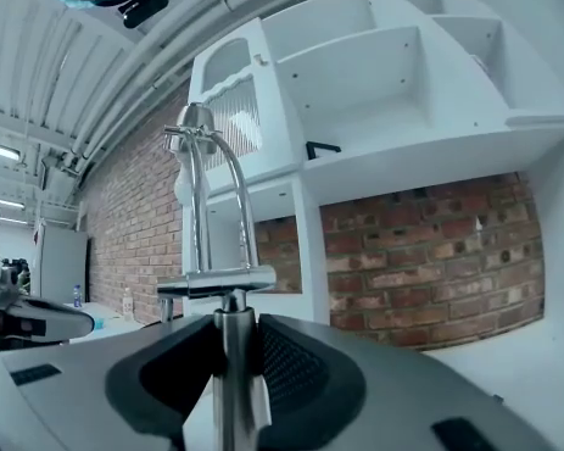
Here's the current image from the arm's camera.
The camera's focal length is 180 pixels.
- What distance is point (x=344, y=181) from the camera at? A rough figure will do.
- Approx. 0.38 metres
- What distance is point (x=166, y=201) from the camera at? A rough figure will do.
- Approx. 0.90 metres
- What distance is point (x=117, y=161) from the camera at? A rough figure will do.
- Approx. 1.36 metres
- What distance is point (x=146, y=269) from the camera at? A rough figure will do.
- Approx. 0.88 metres
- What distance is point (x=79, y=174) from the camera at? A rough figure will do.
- Approx. 1.60 metres
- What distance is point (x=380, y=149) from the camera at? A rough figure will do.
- Approx. 0.28 metres
